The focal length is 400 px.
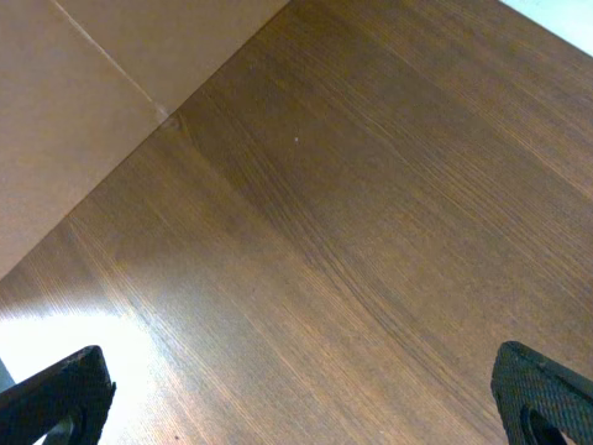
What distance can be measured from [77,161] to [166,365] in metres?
0.28

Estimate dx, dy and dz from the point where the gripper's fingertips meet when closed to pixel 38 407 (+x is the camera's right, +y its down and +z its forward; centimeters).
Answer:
(-4.7, -0.1, -2.4)

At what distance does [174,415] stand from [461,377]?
33.1cm

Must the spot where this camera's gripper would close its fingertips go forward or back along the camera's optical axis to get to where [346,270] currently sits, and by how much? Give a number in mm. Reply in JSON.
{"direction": "forward", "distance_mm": 381}

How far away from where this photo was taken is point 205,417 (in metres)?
0.47

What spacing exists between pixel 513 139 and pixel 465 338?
0.24 m

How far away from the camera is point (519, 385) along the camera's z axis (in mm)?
84

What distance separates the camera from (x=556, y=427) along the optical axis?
0.240 ft

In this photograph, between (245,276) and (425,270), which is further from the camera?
(245,276)

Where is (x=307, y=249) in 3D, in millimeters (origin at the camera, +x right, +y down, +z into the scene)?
(13, 33, 492)

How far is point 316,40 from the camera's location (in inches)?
22.22

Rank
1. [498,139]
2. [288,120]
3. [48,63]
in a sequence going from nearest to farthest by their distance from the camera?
[48,63]
[498,139]
[288,120]

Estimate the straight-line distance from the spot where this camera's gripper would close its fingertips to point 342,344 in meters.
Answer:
0.38

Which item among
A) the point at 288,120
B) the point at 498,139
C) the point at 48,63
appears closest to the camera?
the point at 48,63

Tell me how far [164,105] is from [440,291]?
17.09 inches

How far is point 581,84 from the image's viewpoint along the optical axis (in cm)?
47.4

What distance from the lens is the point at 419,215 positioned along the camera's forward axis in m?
0.47

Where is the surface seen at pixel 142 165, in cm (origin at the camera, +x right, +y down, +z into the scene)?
(-21.6, -8.1, 56.9)

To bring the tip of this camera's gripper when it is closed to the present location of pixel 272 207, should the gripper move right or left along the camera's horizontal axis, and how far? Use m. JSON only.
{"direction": "left", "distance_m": 0.032}

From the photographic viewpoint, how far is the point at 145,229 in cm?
54.3

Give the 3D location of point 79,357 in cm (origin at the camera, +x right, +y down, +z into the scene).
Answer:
(-4.6, 2.9, 8.5)

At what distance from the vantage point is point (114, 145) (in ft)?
1.79

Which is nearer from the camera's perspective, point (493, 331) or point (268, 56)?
point (493, 331)

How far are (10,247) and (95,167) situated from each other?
15.6 centimetres

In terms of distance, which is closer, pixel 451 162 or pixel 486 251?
pixel 486 251

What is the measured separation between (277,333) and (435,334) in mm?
180

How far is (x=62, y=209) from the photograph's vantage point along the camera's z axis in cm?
56.2
